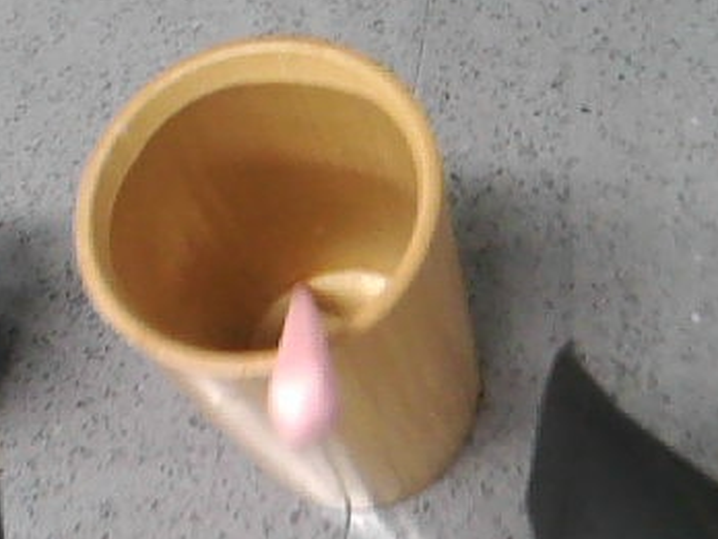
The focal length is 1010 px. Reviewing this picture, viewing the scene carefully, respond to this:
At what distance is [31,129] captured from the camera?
403mm

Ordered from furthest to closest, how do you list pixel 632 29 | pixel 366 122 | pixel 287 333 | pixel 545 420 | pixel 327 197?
pixel 632 29 > pixel 327 197 > pixel 366 122 > pixel 287 333 > pixel 545 420

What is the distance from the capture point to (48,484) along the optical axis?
339 millimetres

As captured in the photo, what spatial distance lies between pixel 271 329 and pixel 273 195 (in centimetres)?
6.2

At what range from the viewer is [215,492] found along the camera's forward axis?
32.8 centimetres

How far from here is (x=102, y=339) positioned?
35.8 cm

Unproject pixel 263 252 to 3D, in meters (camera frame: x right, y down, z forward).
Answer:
(-0.029, -0.005, 0.310)

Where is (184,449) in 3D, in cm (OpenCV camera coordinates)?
(-5.7, 5.9, 33.6)

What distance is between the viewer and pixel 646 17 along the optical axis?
14.67 inches

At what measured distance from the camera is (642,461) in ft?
0.32

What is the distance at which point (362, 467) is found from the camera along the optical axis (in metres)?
0.28

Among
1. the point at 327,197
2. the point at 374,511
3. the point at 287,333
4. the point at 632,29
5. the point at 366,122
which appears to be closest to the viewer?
the point at 287,333

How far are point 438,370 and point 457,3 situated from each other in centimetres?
18.7

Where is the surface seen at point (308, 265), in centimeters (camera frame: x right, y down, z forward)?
(-1.6, -0.1, 32.9)

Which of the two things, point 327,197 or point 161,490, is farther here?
point 161,490

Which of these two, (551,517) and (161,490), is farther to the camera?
(161,490)

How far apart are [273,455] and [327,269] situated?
8.1cm

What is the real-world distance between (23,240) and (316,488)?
0.16 m

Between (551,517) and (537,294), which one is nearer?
(551,517)

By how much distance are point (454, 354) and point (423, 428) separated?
2.3cm

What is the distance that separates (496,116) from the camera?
36.7cm

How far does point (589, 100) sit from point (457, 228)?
0.07m

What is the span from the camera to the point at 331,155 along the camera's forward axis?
0.27 metres
